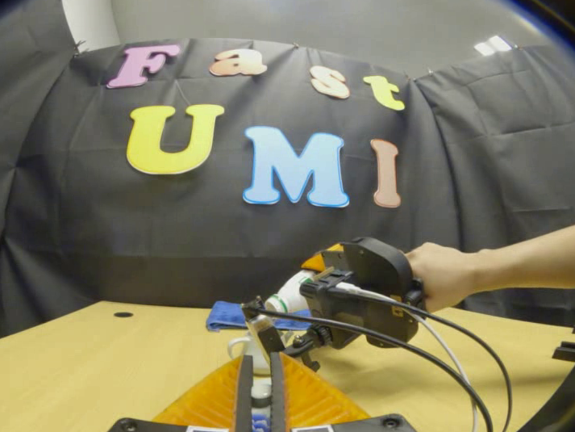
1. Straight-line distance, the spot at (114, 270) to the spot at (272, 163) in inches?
27
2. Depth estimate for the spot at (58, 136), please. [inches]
25
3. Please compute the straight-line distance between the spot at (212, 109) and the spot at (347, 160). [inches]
23
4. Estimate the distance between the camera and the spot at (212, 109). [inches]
36
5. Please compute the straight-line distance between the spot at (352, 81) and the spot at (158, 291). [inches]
55
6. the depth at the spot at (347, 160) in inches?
39
